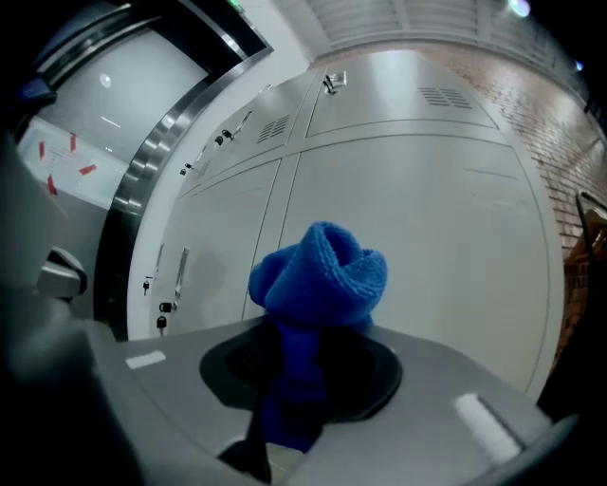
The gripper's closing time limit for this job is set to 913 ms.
Operator: Let me know the depth of point [209, 150]. (in millimeters)
Robot: 431 millimetres
Operator: What's the distance to point [358, 184] from the camera position? (in millimeters)
Robot: 120 millimetres
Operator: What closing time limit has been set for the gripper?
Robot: 913 ms
Operator: How far off is the cloth at [318, 276] from whoever took this picture? (in millimeters)
Robot: 56 millimetres
Operator: For this image, determine the depth of the door at [427, 219]. (in millimeters)
Robot: 86 millimetres
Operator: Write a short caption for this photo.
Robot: Bundled blue cloth before pale metal lockers
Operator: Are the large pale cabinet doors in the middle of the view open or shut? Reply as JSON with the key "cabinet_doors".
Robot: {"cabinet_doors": "shut"}
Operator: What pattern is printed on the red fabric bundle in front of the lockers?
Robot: The fabric bundle is blue, not red, and it has no visible printed pattern.
